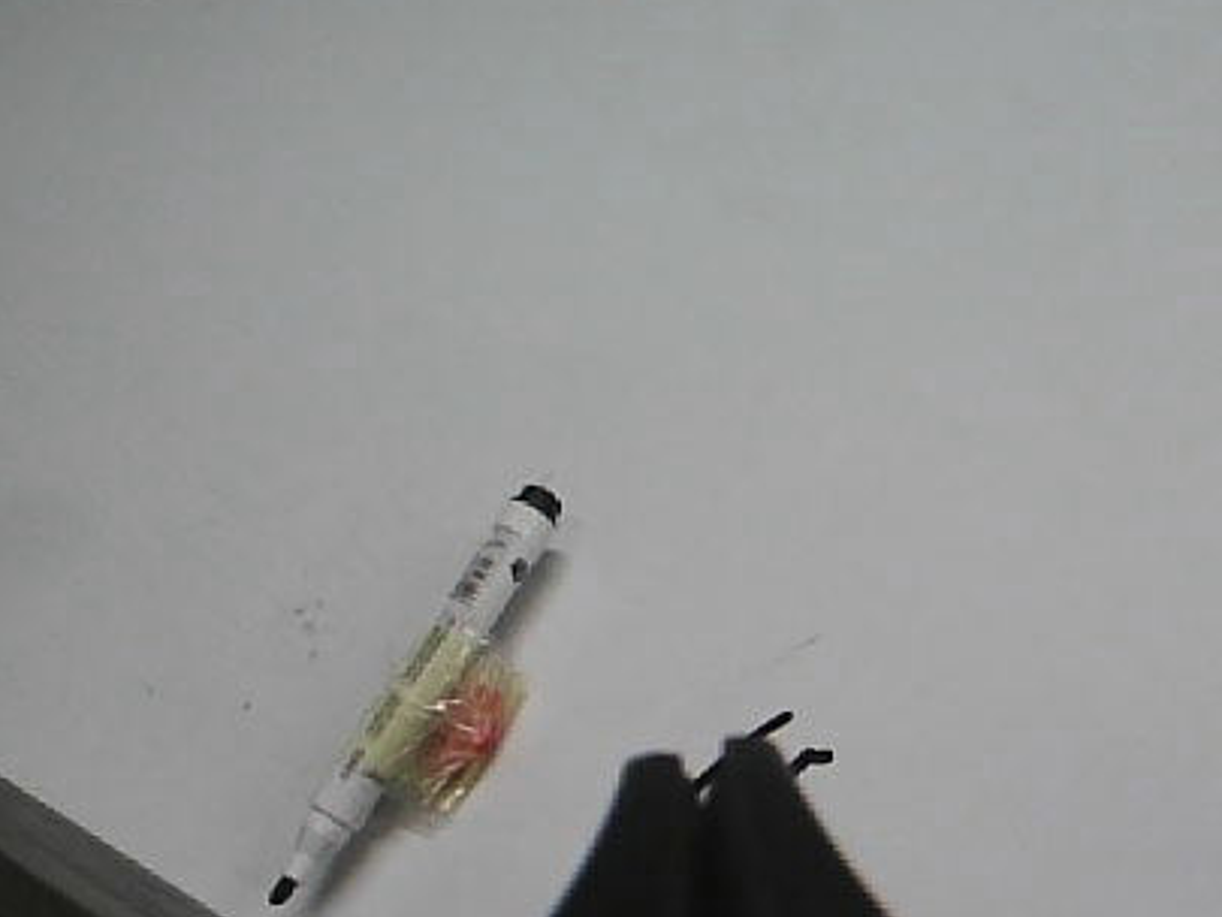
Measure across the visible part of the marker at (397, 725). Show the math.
Actual span ≈ 13.1 cm
Endpoints: (280, 904), (550, 493)
Span in pixels = √((550 − 280)² + (904 − 493)²) = 492 px
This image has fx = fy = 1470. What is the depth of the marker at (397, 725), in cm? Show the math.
Depth = focal length × actual span / span in pixels = 1470 × 13.1 / 492 = 39.1 cm
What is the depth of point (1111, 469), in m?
0.386
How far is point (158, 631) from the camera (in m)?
0.480
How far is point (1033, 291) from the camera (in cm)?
43.0
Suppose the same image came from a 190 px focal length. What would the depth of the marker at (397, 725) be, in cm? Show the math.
Depth = focal length × actual span / span in pixels = 190 × 13.1 / 492 = 5.1 cm
